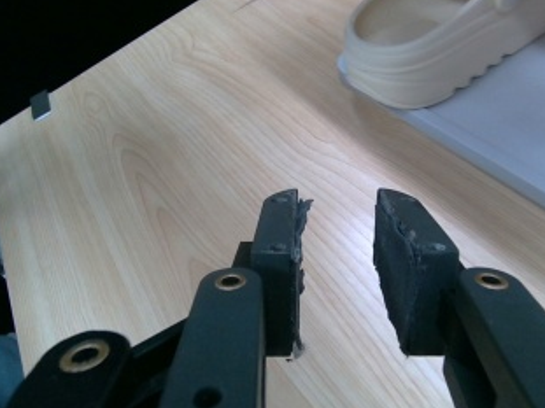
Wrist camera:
Input: I'm trying to figure out if the surface at (393, 53) or the surface at (53, 258) is closer to the camera. Which? Answer in a sentence.
Output: Of the surface at (393, 53) and the surface at (53, 258), the camera is closer to the surface at (393, 53).
Input: Depth of the surface at (326, 186) from the viewer? A rough figure will do. Answer in a sentence.
Output: The surface at (326, 186) appears at a camera distance of 0.26 m.
Input: please estimate depth for the surface at (77, 326)
A rough figure will do. Answer in a sentence.
Output: In camera coordinates, the surface at (77, 326) has a depth of 0.27 m.
Input: Is the surface at (284, 165) nearer to the camera than the surface at (221, 132), or the other way round? Answer in a sentence.
Output: Depth-wise, of the surface at (221, 132) and the surface at (284, 165), the nearer is the surface at (284, 165).
Input: What depth would a depth sensor at the camera report for the surface at (542, 21)? A rough figure will do. Answer in a sentence.
Output: In camera coordinates, the surface at (542, 21) has a depth of 0.25 m.
